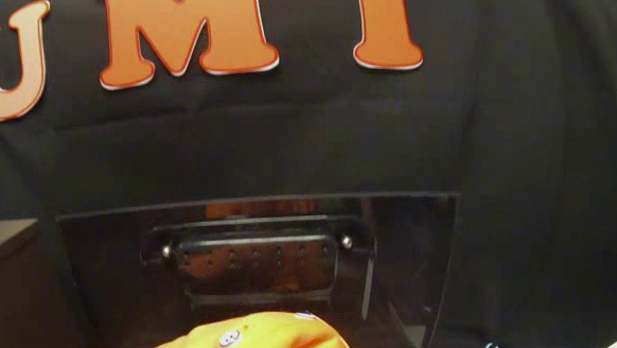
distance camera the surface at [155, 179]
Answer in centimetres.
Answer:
67.1 cm.
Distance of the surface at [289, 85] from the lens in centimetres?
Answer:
67.0 cm.
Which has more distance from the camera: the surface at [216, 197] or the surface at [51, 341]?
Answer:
The surface at [216, 197].
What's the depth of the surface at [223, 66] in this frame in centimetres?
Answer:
63.5 cm.
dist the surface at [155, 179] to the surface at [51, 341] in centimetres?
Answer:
48.2 cm.
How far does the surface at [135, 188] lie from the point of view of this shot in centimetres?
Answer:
66.9 cm.
